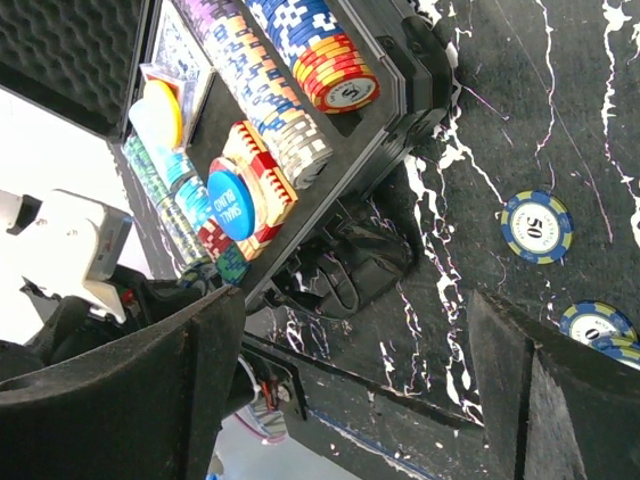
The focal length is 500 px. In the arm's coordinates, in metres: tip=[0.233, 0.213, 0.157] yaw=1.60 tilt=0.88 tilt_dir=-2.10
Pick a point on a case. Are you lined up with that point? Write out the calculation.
Case: pixel (44, 25)
Spot straight below the gripper: (570, 184)
Error right in the image ≈ -0.435 m
Error up in the image ≈ 0.063 m
Image right, in the arm's axes = (cos(yaw), sin(yaw)) = (cos(1.60), sin(1.60)) = (-0.029, 1.000)
Image up, in the arm's axes = (-sin(yaw), cos(yaw)) = (-1.000, -0.029)
Move = error right · image right + error up · image up = -0.435 · (-0.029, 1.000) + 0.063 · (-1.000, -0.029) = (-0.050, -0.437) m
New position = tip + move = (0.233, 0.213) + (-0.050, -0.437) = (0.183, -0.224) m
Length of the move = √((-0.050)² + (-0.437)²) = 0.440 m
Lined up (within 0.02 m)? 0.440 ≥ 0.02, so no
